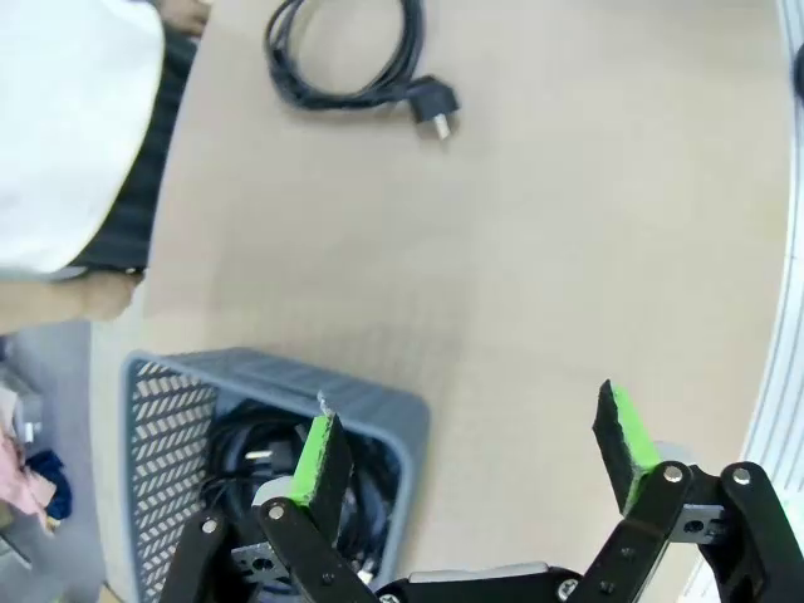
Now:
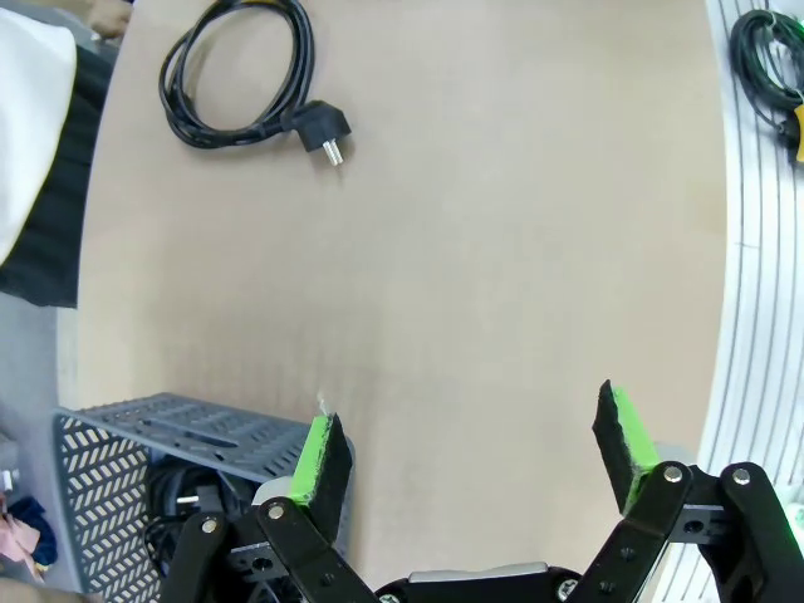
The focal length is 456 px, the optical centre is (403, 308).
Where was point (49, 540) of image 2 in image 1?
[65, 495]
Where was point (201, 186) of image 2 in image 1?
[299, 146]
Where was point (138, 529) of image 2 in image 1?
[193, 484]
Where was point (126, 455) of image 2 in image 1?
[193, 407]
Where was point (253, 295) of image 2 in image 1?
[346, 256]
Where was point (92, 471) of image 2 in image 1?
[159, 421]
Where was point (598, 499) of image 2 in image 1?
hidden
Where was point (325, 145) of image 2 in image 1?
[436, 118]
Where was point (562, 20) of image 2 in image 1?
[656, 29]
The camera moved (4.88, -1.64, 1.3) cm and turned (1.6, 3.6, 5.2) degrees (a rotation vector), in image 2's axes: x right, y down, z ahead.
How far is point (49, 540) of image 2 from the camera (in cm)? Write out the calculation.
In image 1: (65, 495)
Lens distortion: too large to triangulate
Depth ≈ 164.3 cm
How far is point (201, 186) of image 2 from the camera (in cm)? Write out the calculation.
In image 1: (299, 146)
Lens distortion: too large to triangulate
Depth ≈ 36.3 cm
